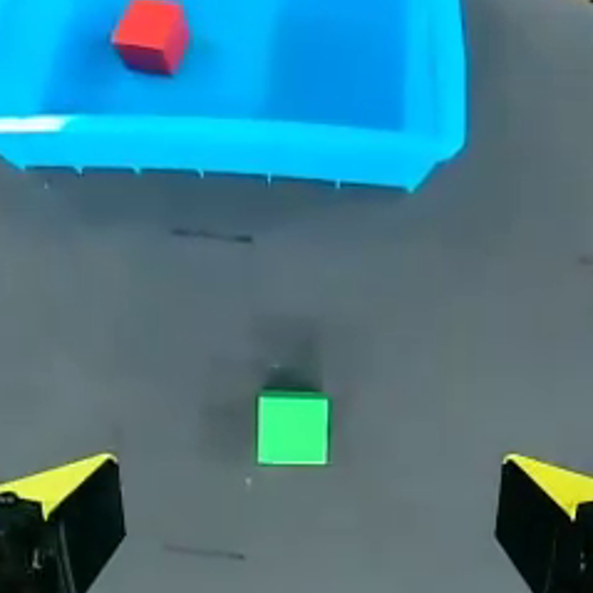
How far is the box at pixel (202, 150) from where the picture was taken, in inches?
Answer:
8.4 inches.
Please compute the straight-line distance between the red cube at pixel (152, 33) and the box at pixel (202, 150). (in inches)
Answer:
3.0 inches.
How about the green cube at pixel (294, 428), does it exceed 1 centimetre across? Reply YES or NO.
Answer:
YES.
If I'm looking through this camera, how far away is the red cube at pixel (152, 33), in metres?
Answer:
0.229 metres.
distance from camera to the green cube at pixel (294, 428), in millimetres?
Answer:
215 millimetres.
